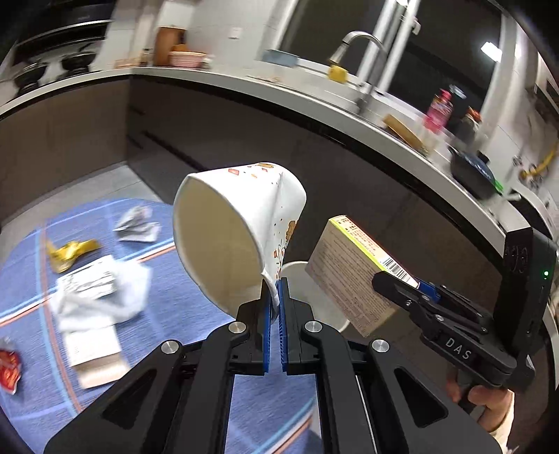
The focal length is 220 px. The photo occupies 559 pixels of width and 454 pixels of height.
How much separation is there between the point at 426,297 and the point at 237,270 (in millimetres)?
135

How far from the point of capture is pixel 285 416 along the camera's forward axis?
0.178 m

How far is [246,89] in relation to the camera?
56.9cm

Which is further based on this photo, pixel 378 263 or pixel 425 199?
pixel 425 199

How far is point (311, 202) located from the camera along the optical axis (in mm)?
644

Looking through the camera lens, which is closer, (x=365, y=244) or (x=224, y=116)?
(x=365, y=244)

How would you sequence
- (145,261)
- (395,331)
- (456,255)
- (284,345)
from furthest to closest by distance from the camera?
(395,331)
(456,255)
(145,261)
(284,345)

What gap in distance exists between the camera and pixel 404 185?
46.6 cm

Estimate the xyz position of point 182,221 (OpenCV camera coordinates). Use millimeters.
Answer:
(-48, -7, 105)

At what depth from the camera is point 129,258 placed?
0.268 metres

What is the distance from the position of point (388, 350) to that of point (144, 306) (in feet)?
0.892

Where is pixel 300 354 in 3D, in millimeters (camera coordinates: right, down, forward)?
(9, 42, 66)

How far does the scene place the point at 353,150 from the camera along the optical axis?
1.650 ft

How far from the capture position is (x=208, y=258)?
0.382 feet

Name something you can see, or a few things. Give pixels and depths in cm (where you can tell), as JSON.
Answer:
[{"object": "yellow wrapper", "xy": [70, 253]}, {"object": "box", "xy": [349, 272], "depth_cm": 19.0}, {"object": "red wrapper", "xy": [9, 367]}, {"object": "blue cloth", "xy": [168, 279], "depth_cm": 26.9}, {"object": "white paper cup", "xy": [238, 238]}, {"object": "receipt", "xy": [98, 293], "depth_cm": 17.2}]

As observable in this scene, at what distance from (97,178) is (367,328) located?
5.860 feet

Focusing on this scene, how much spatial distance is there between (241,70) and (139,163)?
92.8 cm

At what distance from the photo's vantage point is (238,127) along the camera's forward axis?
66.4 centimetres
